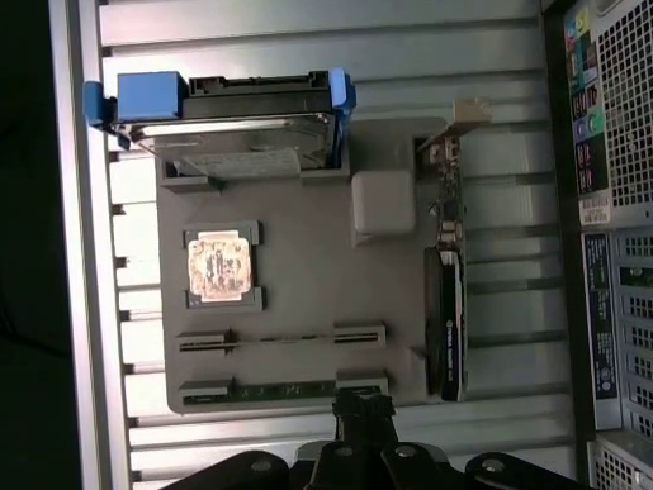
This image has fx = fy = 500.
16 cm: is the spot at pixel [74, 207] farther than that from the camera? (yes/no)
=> yes
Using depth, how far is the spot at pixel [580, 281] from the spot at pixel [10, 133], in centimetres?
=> 127.8 cm
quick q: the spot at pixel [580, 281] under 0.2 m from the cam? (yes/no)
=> no
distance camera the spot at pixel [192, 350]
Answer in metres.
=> 0.338 m
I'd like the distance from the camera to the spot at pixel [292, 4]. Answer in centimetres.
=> 37.2 cm
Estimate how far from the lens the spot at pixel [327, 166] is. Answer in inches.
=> 12.8 in
